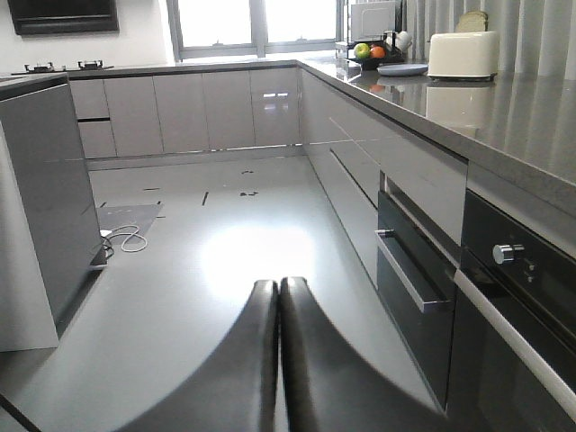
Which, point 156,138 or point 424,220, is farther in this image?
point 156,138

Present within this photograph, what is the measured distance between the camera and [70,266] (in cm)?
179.5

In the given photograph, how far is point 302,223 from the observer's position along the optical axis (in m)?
2.534

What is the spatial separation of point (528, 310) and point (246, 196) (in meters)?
2.399

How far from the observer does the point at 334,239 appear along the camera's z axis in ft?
7.546

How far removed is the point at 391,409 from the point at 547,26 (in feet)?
5.942

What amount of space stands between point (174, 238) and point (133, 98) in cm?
176.3

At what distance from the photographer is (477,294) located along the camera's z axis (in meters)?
0.804

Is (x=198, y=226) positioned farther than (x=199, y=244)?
Yes

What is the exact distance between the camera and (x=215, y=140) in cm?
388.6

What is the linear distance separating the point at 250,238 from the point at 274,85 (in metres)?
1.802

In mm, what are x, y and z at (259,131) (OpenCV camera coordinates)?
(-157, -574, 3890)

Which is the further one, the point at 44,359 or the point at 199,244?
the point at 199,244

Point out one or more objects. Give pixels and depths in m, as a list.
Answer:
- fridge [45, 199]: 1.616 m
- bar handle [409, 280]: 1.178 m

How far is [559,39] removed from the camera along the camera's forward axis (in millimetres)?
1501

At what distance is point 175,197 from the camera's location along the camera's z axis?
10.117 feet

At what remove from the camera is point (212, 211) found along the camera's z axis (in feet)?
9.227

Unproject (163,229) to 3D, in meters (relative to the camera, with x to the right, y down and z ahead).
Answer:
(-0.658, 0.188, 2.568)
